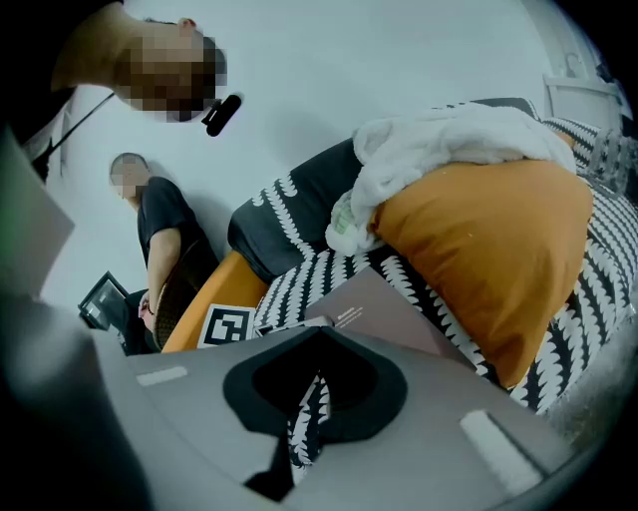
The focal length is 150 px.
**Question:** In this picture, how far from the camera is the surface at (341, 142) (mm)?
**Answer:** About 416 mm.

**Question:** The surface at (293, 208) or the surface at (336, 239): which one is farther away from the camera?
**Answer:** The surface at (293, 208).

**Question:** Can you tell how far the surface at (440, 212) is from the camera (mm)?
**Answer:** About 173 mm.

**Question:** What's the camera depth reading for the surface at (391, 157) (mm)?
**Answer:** About 275 mm.

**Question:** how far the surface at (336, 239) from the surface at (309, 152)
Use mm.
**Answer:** About 313 mm.

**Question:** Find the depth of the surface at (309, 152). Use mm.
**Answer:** About 445 mm.

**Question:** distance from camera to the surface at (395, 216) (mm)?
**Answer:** About 253 mm.

